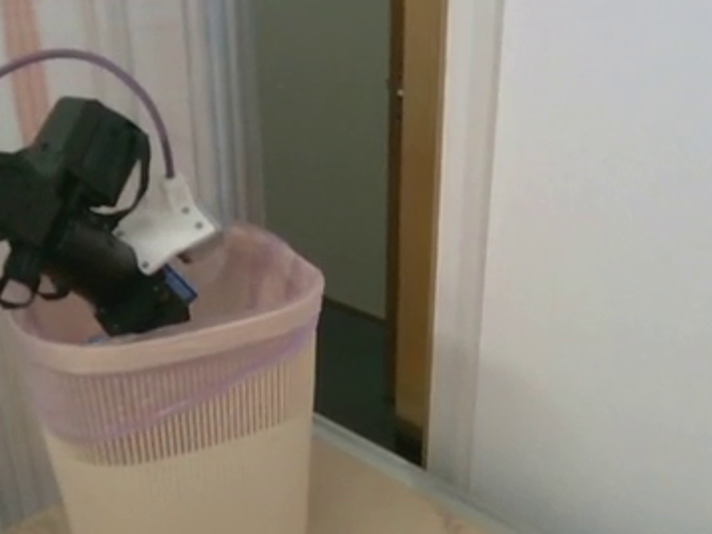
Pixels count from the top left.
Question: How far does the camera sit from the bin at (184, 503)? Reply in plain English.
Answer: Relative to the camera, the bin at (184, 503) sits at a depth of 59.1 centimetres.

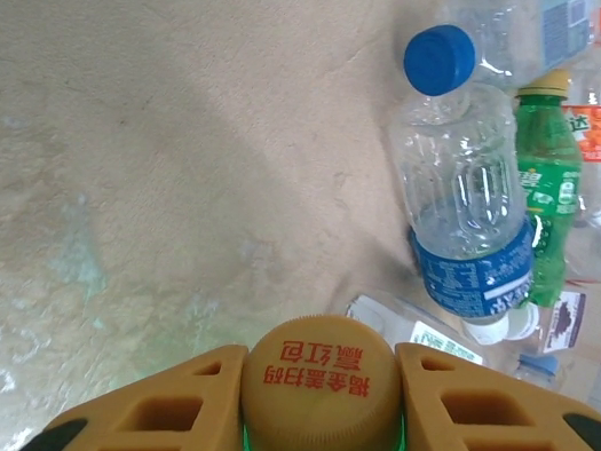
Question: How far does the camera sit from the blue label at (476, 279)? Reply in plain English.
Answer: Relative to the camera, the blue label at (476, 279) sits at a depth of 23.5 centimetres.

